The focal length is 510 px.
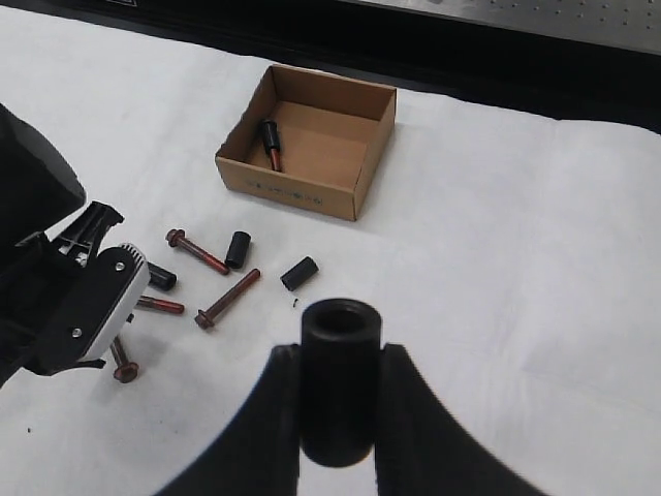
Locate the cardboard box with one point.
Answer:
(311, 176)

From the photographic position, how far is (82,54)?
26.01 inches

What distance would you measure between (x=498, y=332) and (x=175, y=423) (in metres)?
0.284

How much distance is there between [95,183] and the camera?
54.8 centimetres

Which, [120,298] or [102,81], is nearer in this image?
[120,298]

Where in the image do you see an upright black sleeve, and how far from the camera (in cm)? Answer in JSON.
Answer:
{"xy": [341, 388], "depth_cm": 10.5}

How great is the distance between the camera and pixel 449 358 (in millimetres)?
435

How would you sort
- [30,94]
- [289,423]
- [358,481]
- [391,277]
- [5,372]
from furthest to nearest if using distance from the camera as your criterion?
[30,94] → [391,277] → [358,481] → [5,372] → [289,423]

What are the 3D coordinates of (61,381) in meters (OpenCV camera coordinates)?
(-0.237, 0.135, 0.441)

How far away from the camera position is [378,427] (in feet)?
0.321

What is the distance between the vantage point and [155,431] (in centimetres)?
41.7

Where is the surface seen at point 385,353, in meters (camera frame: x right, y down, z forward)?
(0.011, 0.028, 0.110)

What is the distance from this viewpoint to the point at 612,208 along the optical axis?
0.497 metres

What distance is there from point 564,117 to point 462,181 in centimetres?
17.0

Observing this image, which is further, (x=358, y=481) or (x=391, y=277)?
(x=391, y=277)

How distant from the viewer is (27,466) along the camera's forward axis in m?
0.408

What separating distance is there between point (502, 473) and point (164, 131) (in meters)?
0.568

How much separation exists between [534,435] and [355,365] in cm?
36.2

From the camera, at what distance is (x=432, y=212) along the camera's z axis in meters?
0.506
